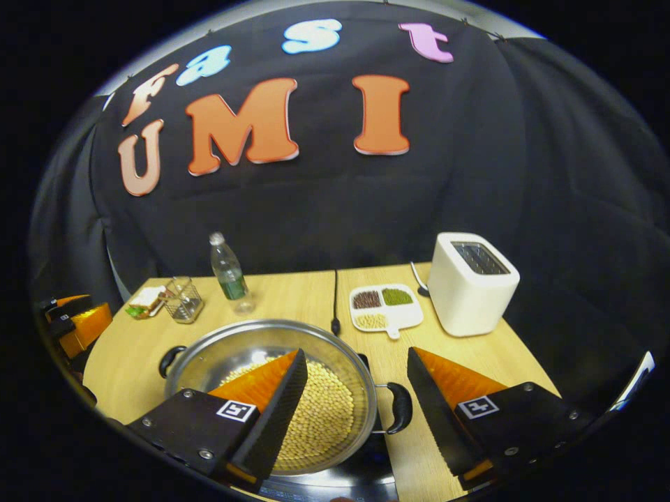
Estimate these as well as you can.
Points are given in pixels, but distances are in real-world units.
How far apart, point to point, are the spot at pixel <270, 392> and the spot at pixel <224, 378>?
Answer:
Roughly 31.4 cm in a straight line.
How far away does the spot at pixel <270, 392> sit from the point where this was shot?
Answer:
The depth is 8.4 cm.
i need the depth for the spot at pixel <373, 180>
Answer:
It's about 61.6 cm away.
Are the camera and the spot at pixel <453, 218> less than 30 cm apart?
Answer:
no
